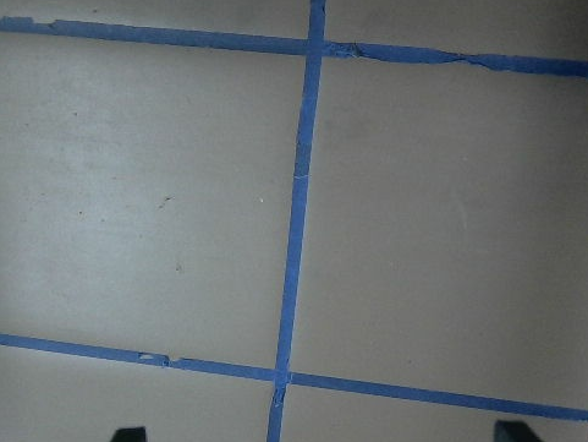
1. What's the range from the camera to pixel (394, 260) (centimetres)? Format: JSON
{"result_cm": 40.0}
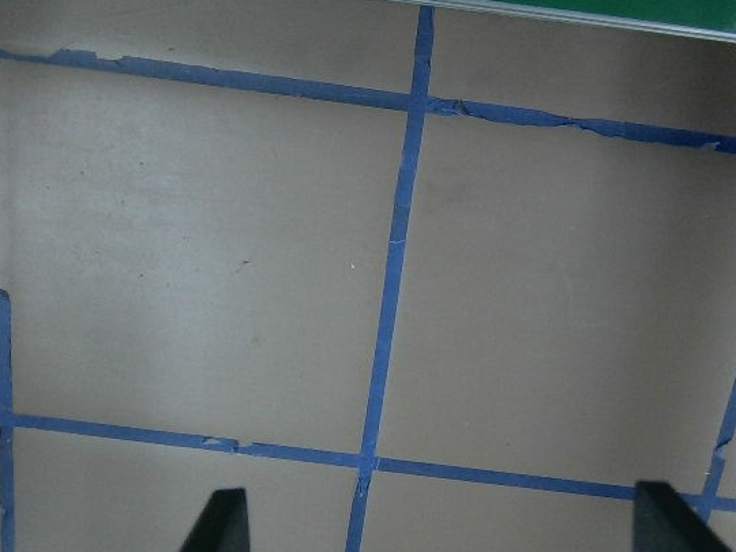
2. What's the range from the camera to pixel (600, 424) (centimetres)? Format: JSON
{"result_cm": 42.0}
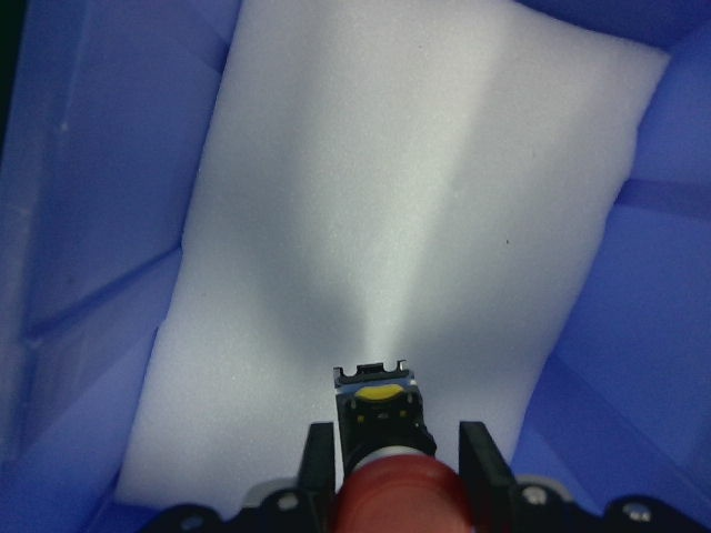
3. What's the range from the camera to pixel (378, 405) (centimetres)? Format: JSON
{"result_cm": 16.9}
